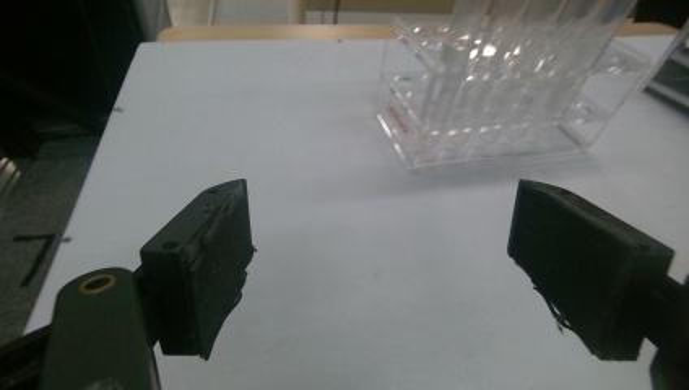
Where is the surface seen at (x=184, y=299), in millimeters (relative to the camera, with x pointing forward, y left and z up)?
(66, 30, -20)

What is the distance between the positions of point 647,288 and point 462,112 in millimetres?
170

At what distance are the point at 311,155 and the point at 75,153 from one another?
4.159ft

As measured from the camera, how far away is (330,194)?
0.711 feet

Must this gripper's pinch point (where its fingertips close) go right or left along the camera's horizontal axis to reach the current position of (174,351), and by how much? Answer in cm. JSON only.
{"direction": "left", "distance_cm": 4.4}

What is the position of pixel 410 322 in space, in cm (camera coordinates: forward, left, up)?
(16.2, -3.1, -5.9)

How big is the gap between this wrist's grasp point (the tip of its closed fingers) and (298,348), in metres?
0.075

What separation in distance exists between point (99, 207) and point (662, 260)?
23.3 centimetres

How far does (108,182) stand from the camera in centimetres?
20.7

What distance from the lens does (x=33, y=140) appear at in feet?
3.606

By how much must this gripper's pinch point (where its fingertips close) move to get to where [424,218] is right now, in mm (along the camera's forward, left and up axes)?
(97, -38, -8)

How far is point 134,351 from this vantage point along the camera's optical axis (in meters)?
0.047

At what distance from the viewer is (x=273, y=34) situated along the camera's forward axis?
1.417 ft

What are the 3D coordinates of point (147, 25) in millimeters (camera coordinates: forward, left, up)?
(1255, 703, 607)

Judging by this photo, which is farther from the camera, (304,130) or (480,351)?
(304,130)

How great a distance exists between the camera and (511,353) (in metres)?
0.155

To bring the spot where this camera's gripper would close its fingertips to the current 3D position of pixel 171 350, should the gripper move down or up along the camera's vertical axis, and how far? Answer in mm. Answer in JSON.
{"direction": "down", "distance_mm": 25}

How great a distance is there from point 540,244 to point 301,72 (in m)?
0.285

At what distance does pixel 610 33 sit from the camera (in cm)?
20.9

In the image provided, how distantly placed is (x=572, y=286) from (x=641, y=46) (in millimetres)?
547

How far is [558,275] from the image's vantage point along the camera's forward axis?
8.4cm

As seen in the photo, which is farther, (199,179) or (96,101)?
(96,101)

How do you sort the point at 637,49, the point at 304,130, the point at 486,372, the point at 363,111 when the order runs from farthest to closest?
1. the point at 637,49
2. the point at 363,111
3. the point at 304,130
4. the point at 486,372

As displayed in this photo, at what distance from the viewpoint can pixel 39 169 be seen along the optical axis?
3.580ft

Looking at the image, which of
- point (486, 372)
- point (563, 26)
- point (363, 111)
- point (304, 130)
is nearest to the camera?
point (486, 372)

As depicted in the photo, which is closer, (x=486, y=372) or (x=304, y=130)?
(x=486, y=372)

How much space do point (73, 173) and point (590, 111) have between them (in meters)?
1.330
